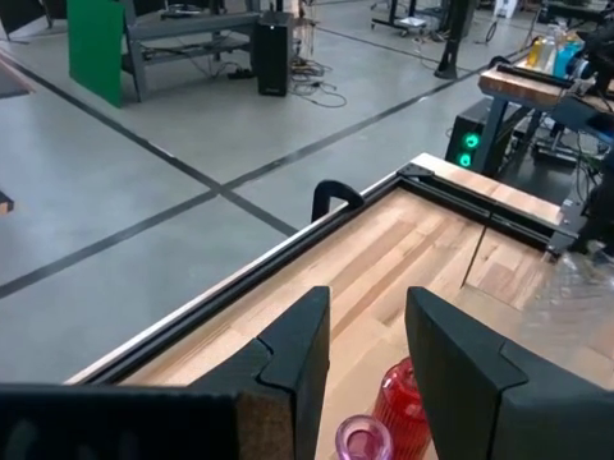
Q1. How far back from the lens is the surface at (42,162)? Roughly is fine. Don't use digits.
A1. two hundred fifty-seven centimetres

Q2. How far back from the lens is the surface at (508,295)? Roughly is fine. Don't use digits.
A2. sixty-one centimetres

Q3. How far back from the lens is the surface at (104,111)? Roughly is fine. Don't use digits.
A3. three hundred twenty-three centimetres

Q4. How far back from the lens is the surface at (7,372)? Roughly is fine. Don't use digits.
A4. one hundred forty-five centimetres

